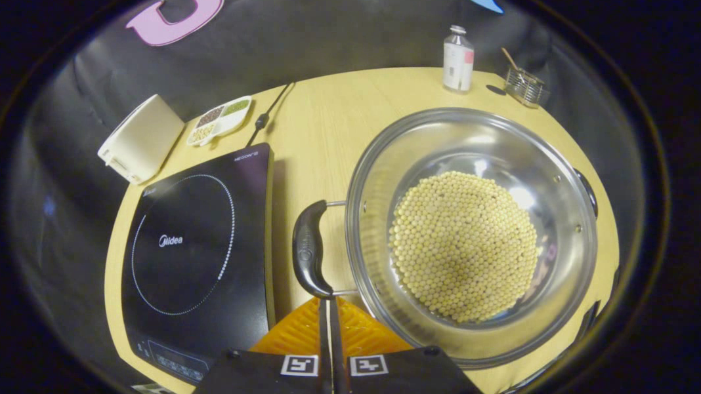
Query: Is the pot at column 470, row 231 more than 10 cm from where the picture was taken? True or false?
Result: True
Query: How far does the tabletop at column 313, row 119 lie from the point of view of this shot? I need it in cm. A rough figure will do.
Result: 35 cm
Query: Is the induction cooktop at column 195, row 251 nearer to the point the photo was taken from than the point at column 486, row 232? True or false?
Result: True
